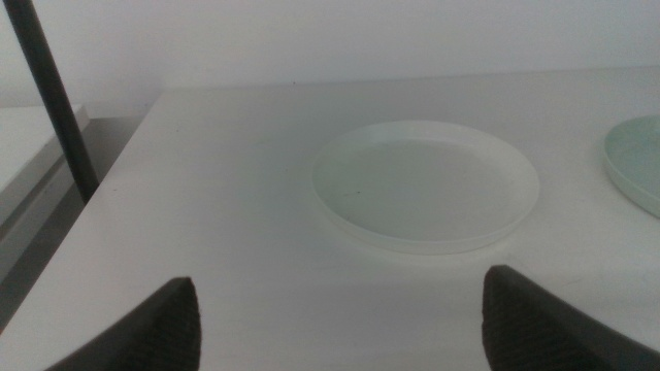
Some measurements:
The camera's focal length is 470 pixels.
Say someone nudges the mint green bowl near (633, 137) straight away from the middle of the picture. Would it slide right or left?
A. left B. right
B.
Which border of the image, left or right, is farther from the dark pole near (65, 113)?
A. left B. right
B.
